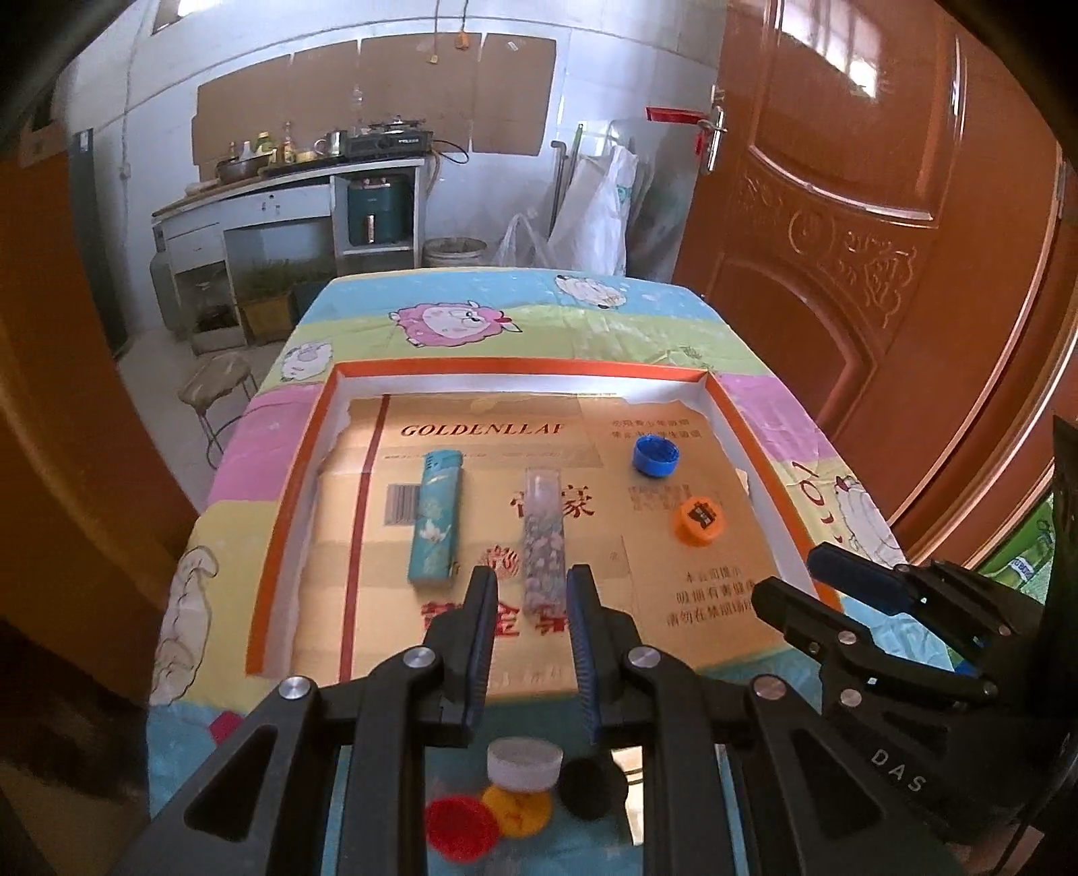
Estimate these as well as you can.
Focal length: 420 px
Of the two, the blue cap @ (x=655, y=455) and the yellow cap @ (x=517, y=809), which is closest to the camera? The yellow cap
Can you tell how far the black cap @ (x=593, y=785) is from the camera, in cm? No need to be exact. Roughly 13 cm
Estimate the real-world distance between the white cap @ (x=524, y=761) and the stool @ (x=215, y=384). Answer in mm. Roughly 1220 mm
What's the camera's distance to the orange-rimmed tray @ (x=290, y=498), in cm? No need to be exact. Roughly 20 cm
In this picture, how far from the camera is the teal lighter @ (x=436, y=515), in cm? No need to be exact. Roughly 21 cm
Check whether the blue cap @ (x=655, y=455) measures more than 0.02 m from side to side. Yes
